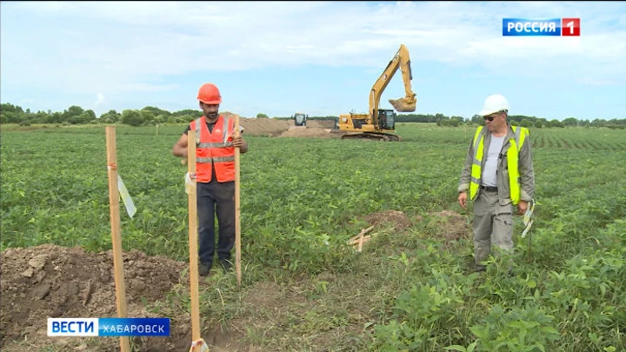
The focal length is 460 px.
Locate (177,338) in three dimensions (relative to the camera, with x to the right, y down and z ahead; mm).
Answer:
(-1138, 1368, 3893)

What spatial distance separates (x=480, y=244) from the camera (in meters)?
5.03

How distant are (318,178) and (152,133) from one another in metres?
33.4

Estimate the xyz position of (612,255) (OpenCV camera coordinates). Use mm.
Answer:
(2790, 737, 4309)

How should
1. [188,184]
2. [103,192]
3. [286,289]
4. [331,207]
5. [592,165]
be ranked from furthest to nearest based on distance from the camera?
[592,165] → [103,192] → [331,207] → [286,289] → [188,184]

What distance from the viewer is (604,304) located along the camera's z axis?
11.7 ft

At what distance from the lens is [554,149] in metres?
25.7

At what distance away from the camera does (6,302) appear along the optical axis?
161 inches

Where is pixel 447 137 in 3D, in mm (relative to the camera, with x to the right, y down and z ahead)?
(10691, -3045, 36812)

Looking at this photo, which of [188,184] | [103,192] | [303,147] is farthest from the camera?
[303,147]

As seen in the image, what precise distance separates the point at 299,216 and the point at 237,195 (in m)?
2.03

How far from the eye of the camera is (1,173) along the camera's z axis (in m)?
11.5

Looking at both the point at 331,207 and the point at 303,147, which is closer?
the point at 331,207

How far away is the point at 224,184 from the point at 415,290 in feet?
7.78

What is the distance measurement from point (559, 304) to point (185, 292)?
10.5 ft

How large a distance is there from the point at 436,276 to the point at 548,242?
192 centimetres

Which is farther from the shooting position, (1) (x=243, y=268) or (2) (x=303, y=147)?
(2) (x=303, y=147)

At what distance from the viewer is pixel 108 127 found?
2873 millimetres

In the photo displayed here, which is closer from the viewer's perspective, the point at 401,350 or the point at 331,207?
the point at 401,350

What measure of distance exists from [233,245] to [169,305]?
43.9 inches

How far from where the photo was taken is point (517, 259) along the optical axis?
4.90 meters

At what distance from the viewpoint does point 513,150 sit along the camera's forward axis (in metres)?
4.66

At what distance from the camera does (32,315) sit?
161 inches
